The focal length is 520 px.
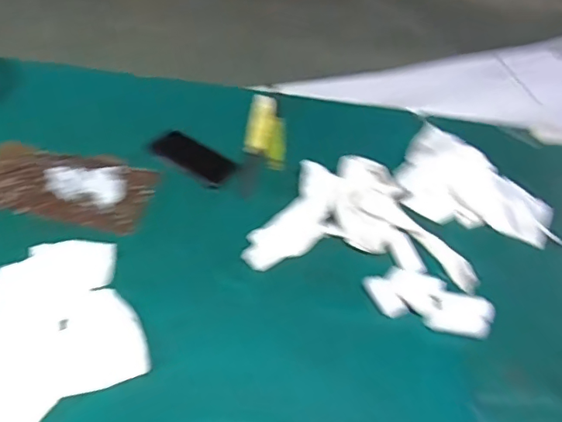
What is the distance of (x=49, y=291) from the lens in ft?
2.308

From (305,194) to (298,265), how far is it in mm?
123

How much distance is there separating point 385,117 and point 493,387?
0.534 metres

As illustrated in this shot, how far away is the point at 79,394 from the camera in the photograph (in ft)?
2.048

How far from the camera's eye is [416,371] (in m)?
0.668

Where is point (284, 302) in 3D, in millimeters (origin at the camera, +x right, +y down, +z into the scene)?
(5, 131, 745)

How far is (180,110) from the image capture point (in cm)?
101.5

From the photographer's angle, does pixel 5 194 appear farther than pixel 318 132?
No

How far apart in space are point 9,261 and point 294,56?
1584 millimetres

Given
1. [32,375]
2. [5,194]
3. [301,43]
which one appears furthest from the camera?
[301,43]

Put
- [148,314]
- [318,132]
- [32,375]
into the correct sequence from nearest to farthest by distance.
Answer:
[32,375] → [148,314] → [318,132]

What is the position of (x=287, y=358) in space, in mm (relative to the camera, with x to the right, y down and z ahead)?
(8, 197, 696)

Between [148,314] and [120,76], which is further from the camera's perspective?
[120,76]

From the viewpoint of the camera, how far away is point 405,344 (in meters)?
0.694

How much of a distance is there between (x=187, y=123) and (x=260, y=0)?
144.5cm

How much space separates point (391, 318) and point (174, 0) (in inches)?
69.57

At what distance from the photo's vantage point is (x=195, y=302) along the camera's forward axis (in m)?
0.732

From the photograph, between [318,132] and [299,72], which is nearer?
[318,132]

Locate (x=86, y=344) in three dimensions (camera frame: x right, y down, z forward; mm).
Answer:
(-249, 171, 663)

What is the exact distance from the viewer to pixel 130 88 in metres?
1.025

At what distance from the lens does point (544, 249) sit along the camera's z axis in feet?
2.810

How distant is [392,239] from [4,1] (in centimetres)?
214.8

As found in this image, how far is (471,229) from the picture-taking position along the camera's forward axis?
875 mm
